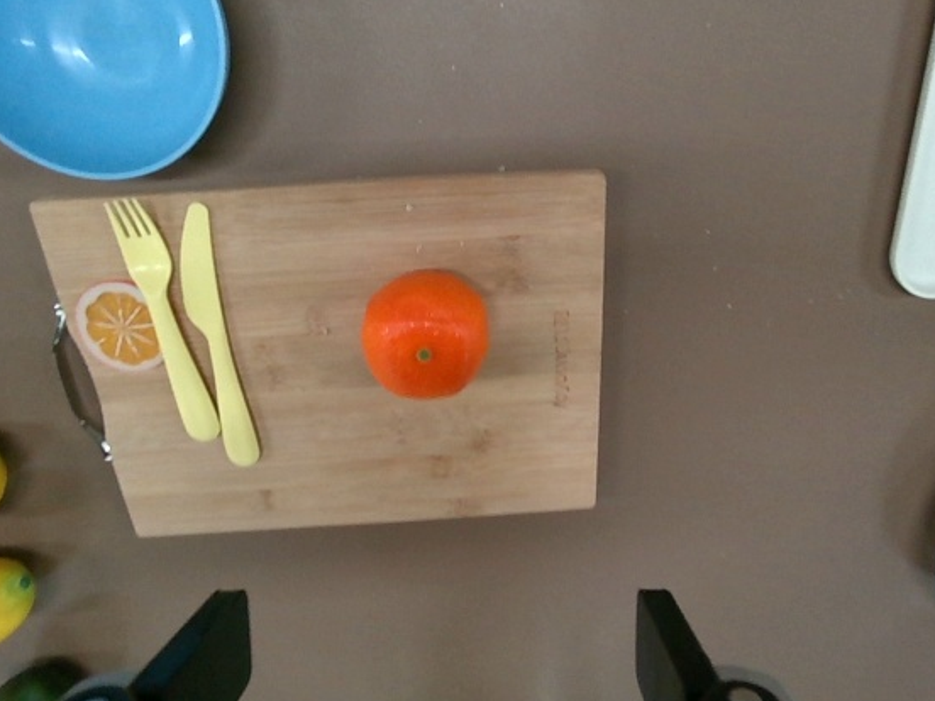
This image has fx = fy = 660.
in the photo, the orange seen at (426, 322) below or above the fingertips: Above.
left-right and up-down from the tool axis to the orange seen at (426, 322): Left: 0.9 in / up: 2.5 in.
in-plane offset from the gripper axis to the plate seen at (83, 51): Left: 7.8 in / up: 8.1 in.
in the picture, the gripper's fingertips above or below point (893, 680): Above.
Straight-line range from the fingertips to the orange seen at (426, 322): 8.1 in.
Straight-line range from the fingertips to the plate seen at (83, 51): 13.6 in.
